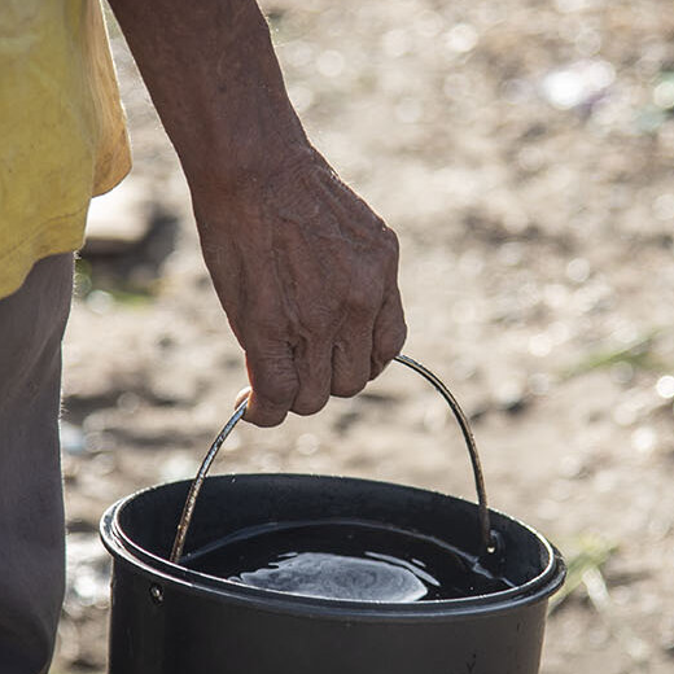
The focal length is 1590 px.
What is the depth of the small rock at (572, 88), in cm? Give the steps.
Edge pixels: (544, 98), (615, 72)
Physical span ≈ 23.4 cm
Span in pixels = sqrt((615 - 544)^2 + (98 - 72)^2) = 76 px
Depth = focal length * physical span / span in pixels = 1590 * 23.4 / 76 = 489.6 cm
